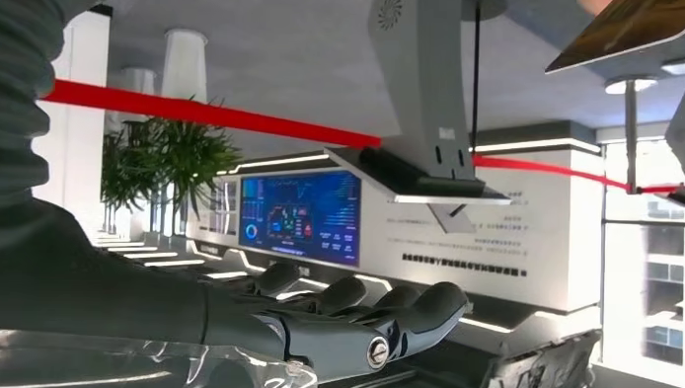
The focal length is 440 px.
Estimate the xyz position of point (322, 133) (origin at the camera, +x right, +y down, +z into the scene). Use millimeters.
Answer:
(-62, -181, 1326)

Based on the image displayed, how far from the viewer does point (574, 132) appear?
196.72 inches

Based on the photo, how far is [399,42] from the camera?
1220 mm

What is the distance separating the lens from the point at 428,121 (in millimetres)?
1146

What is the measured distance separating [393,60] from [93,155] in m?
1.935

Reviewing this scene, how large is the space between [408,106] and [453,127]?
0.465 feet

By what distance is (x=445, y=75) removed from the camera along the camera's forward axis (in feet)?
4.000

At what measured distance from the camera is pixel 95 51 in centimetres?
231.6

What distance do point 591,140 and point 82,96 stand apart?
18.004 feet

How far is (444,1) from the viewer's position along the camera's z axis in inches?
49.19

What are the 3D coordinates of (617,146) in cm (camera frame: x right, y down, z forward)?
(318.6, -55.0, 515.5)

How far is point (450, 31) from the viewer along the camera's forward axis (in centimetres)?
125.6

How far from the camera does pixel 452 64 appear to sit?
4.079 ft
